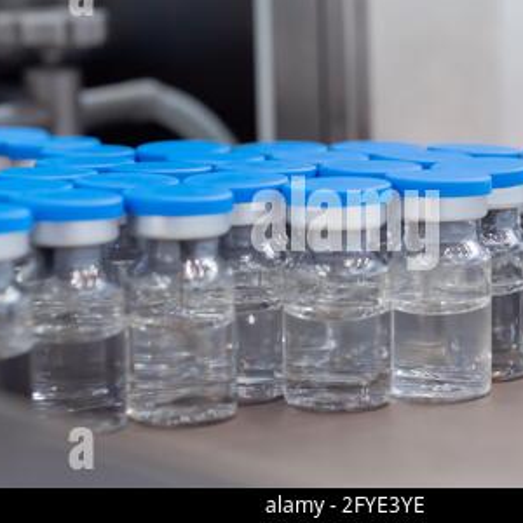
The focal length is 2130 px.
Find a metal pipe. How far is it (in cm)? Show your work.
Pixel: (152, 108)
Endpoints: (81, 96), (232, 135)
Size in the image = √((232 − 81)² + (135 − 96)²) = 156 px
True size ≈ 4.1 cm
Depth = focal length × true size / size in the image = 2130 × 4.1 / 156 = 56.0 cm
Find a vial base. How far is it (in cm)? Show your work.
Pixel: (337, 361)
Endpoints: (285, 366), (387, 358)
Size in the image = √((387 − 285)² + (366 − 358)²) = 102 px
True size ≈ 1.7 cm
Depth = focal length × true size / size in the image = 2130 × 1.7 / 102 = 35.5 cm
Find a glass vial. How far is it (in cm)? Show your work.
Pixel: (77, 309)
Endpoints: (70, 190), (86, 426)
Size in the image = √((86 − 70)² + (426 − 190)²) = 237 px
True size ≈ 3.8 cm
Depth = focal length × true size / size in the image = 2130 × 3.8 / 237 = 34.2 cm
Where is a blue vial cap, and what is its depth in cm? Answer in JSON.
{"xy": [9, 189], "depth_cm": 35.4}
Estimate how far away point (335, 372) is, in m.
0.360
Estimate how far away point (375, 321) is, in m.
0.359
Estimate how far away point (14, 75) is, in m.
0.562
